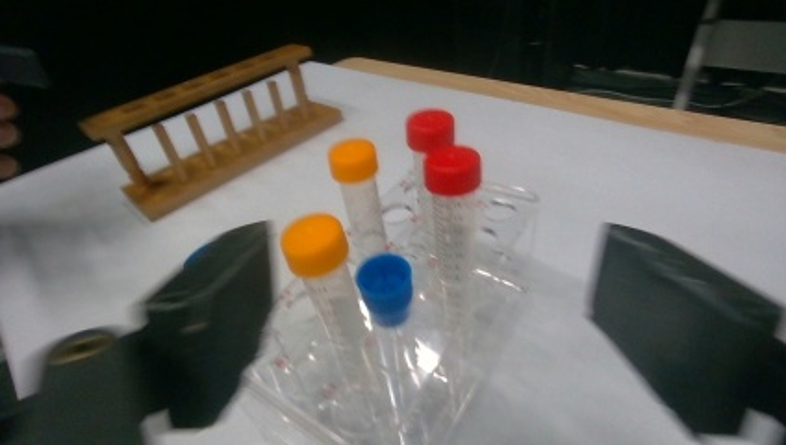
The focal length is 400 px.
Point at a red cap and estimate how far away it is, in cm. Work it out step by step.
Pixel: (451, 165)
Edges: (425, 171), (481, 171)
Size in pixels = 481 − 425 = 56 px
True size ≈ 1.9 cm
Distance from the camera = focal length × true size / size in pixels = 400 × 1.9 / 56 = 13.6 cm
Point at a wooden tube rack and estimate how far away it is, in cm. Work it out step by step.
Pixel: (160, 190)
Edges: (123, 167), (303, 80)
Size in pixels = √((303 − 123)² + (167 − 80)²) = 200 px
True size ≈ 20.6 cm
Distance from the camera = focal length × true size / size in pixels = 400 × 20.6 / 200 = 41.2 cm
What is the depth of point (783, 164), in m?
0.319
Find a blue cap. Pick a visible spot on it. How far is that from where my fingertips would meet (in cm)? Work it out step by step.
Where the fingertips would meet: pixel (424, 245), depth ≈ 11.2 cm
Blue cap: pixel (382, 277), depth ≈ 11.6 cm
Ahead = object depth − fingertip depth = 11.6 − 11.2 = 0.4 cm
Right of the fingertips ≈ -1.2 cm
Down from the fingertips ≈ 0.9 cm
Straight-line distance = √(ahead² + right² + down²) = √(0.4² + (-1.2)² + 0.9²) = 1.6 cm
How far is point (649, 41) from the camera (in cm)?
187.9
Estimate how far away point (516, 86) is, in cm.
56.1
